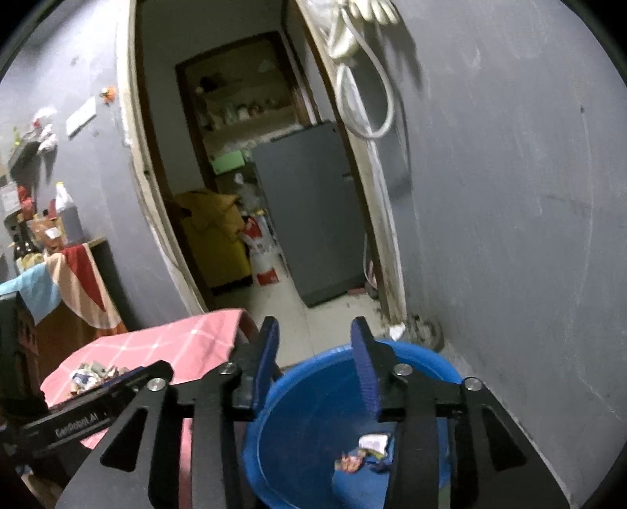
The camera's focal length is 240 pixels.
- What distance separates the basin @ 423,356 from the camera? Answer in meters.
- Somewhere near 0.272 m.
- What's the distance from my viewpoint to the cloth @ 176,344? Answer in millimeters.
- Roughly 307 mm.
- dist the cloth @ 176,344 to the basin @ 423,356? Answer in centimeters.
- Estimated: 35.0 cm.
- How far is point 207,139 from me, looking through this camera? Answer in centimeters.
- That's 165.8 cm.
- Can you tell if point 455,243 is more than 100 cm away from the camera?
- nope
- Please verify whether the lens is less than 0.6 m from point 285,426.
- yep
